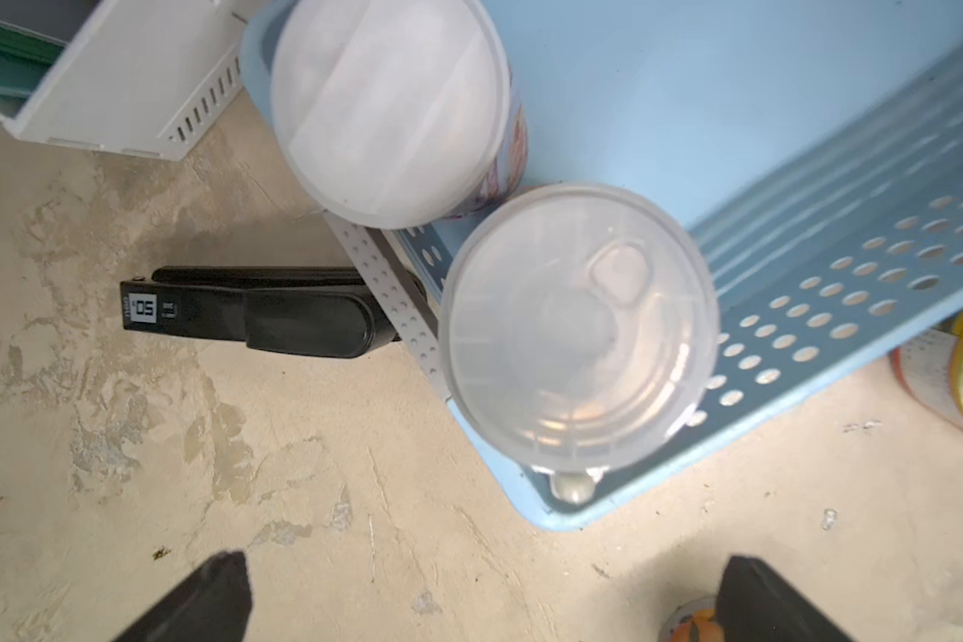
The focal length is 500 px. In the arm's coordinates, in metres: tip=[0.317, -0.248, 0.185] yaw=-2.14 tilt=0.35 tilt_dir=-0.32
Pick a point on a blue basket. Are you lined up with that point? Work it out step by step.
Blue basket: pixel (852, 92)
Going straight down, the gripper lands at: (521, 357)
Offset right in the image ≈ 0.150 m
Offset up in the image ≈ 0.118 m
Image right, in the arm's axes = (cos(yaw), sin(yaw)) = (cos(-2.14), sin(-2.14)) = (-0.539, -0.842)
Image up, in the arm's axes = (-sin(yaw), cos(yaw)) = (0.842, -0.539)
Move = offset right · image right + offset up · image up = 0.150 · (-0.539, -0.842) + 0.118 · (0.842, -0.539) = (0.019, -0.190) m
Goal = tip + move = (0.317, -0.248) + (0.019, -0.190) = (0.336, -0.438) m
Distance to move = √(0.019² + (-0.190)²) = 0.191 m
Lined up (within 0.02 m)? 0.191 ≥ 0.02, so no
